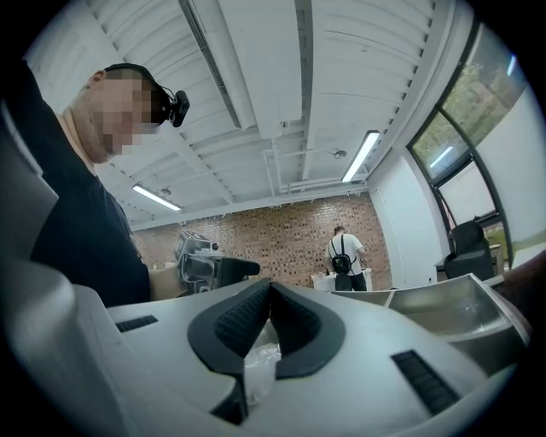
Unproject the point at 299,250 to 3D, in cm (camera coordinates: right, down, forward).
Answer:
(55.3, 65.0, 258.4)

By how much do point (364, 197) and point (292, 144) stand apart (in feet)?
6.919

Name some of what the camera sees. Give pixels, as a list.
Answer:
- bag [261, 367]

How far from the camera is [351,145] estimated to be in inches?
72.19

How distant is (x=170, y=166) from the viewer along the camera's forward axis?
1819 millimetres

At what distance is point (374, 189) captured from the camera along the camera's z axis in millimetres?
2351

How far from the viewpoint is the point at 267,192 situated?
3.049 meters

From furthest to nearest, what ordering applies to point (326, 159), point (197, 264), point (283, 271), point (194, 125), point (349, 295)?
point (283, 271) → point (326, 159) → point (194, 125) → point (349, 295) → point (197, 264)

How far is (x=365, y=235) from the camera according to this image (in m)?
2.391

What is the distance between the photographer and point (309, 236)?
263.2 centimetres

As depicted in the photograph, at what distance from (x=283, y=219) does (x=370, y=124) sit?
237.9 centimetres

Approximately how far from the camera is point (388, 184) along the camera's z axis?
1.924 meters

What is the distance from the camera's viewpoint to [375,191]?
7.665 feet

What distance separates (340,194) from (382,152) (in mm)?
1239

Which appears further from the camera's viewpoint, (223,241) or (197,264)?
(223,241)

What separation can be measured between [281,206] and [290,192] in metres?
0.400

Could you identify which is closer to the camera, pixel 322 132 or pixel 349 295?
pixel 349 295

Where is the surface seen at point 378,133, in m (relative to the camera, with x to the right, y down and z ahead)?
(1.292, -1.049, 1.146)
